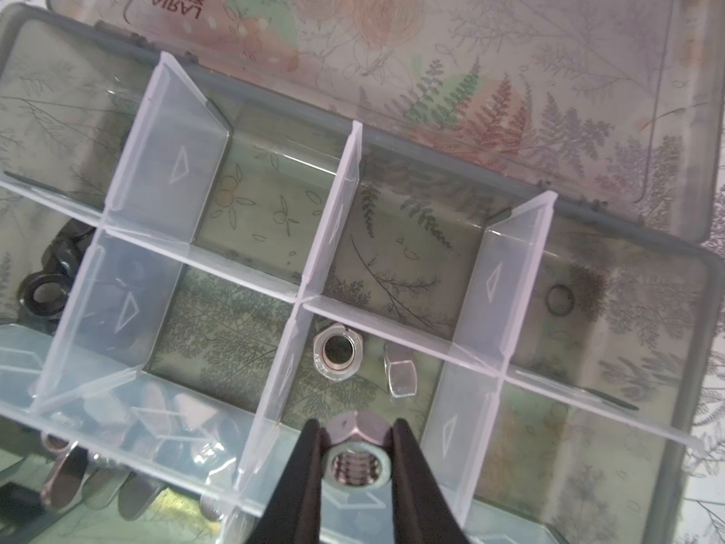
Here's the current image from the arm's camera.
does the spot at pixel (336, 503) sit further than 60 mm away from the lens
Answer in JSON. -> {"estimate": true}
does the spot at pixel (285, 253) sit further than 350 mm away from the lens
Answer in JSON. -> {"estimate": false}
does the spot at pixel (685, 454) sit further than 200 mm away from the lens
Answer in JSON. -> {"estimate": false}
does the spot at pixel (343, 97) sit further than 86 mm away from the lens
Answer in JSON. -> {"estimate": true}
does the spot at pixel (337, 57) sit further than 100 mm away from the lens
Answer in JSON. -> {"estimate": true}
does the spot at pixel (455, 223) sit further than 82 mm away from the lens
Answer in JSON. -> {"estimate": true}
